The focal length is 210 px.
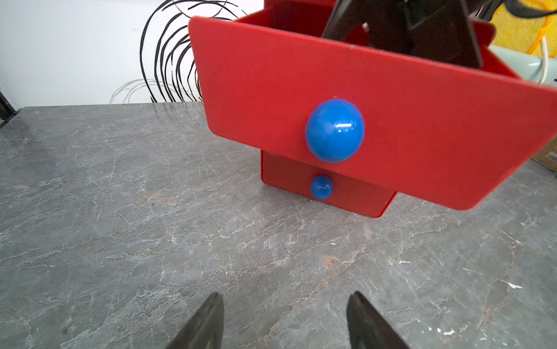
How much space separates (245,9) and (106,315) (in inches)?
21.95

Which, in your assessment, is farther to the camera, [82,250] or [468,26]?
[82,250]

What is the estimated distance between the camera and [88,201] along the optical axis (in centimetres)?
29.4

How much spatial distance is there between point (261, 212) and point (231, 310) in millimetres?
121

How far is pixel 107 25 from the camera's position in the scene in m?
0.438

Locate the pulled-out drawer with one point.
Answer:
(408, 120)

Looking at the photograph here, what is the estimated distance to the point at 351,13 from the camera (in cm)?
13.0

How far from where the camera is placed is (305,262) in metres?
0.254

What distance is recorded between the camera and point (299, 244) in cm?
27.1

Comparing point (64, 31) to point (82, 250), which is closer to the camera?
point (82, 250)

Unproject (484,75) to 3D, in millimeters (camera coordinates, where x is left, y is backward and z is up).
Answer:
(-87, -87, 39)

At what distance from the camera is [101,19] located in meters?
0.431

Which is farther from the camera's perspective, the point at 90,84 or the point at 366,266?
the point at 90,84

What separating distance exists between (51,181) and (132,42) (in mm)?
311

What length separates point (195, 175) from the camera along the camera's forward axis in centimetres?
34.4

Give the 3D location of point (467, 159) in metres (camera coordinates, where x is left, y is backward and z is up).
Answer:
(-0.095, -0.104, 0.007)

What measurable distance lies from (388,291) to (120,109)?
57.6 centimetres

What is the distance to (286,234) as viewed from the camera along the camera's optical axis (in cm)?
27.9
